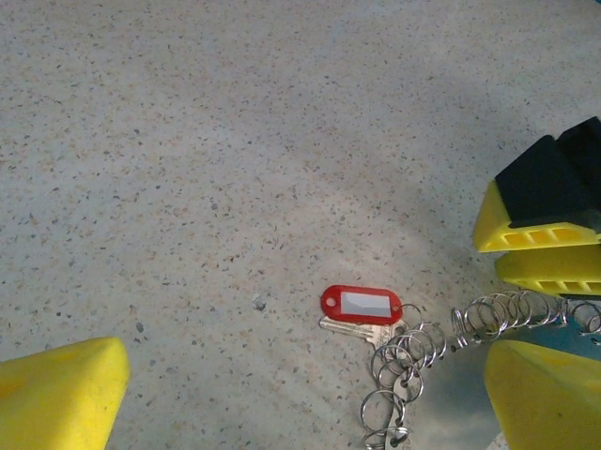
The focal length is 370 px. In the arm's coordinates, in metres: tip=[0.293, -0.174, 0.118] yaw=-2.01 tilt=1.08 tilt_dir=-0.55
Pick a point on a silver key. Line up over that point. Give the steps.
Silver key: pixel (378, 335)
Spot straight below the gripper: (264, 411)
Gap right in the image ≈ 0.064 m
Gap up in the image ≈ 0.041 m
Image right, in the arm's axes = (cos(yaw), sin(yaw)) = (cos(-2.01), sin(-2.01)) = (-0.425, -0.905)
Image up, in the arm's axes = (-sin(yaw), cos(yaw)) = (0.905, -0.425)
Move = gap right × image right + gap up × image up = 0.064 × (-0.425, -0.905) + 0.041 × (0.905, -0.425) = (0.010, -0.075) m
Goal = tip + move = (0.293, -0.174) + (0.010, -0.075) = (0.303, -0.249) m
Length of the move = √(0.010² + (-0.075)²) = 0.076 m
Lined up before moving (within 0.02 m)? 0.076 ≥ 0.02, so no
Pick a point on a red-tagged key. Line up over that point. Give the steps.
Red-tagged key: pixel (345, 304)
Spot straight below the gripper: (264, 411)
Gap right in the image ≈ 0.043 m
Gap up in the image ≈ 0.058 m
Image right, in the arm's axes = (cos(yaw), sin(yaw)) = (cos(-2.01), sin(-2.01)) = (-0.425, -0.905)
Image up, in the arm's axes = (-sin(yaw), cos(yaw)) = (0.905, -0.425)
Move = gap right × image right + gap up × image up = 0.043 × (-0.425, -0.905) + 0.058 × (0.905, -0.425) = (0.034, -0.064) m
Goal = tip + move = (0.293, -0.174) + (0.034, -0.064) = (0.327, -0.238) m
Length of the move = √(0.034² + (-0.064)²) = 0.072 m
Lined up before moving (within 0.02 m)? 0.072 ≥ 0.02, so no
